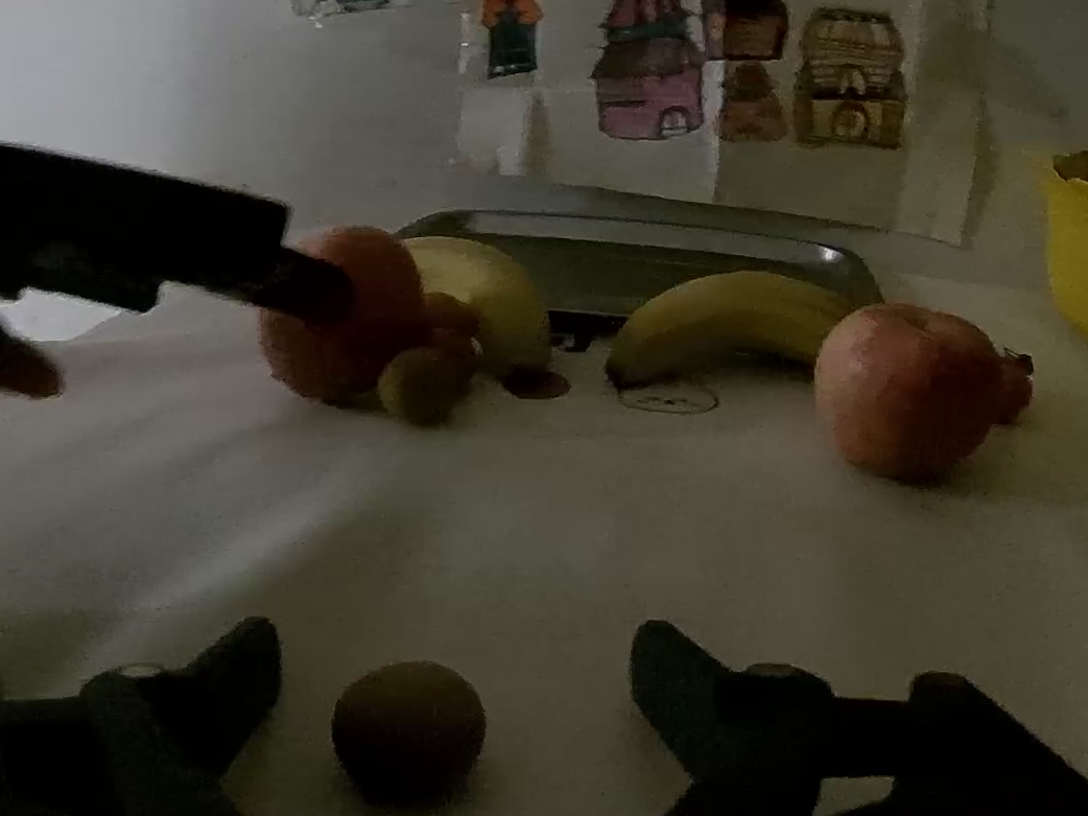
To push the banana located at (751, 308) off the nearer of the photo's left and right edges, which side of it do I poke, right or left?
left

If the banana must end up exactly halfway across the photo, which way does it travel, left or right?
left

A laser rangefinder at the camera fires one pulse that strikes both the small round brown fruit located at (408, 728) and the banana. Does the reflection off the small round brown fruit located at (408, 728) come back later?
no

If a waterline drawn on the image rose steadily from its bottom edge, which of the banana or the small round brown fruit located at (408, 728) would it reach last?
the banana

Suppose a person claims the banana is closer to the lens than the small round brown fruit located at (408, 728). Is that person wrong or right?
wrong

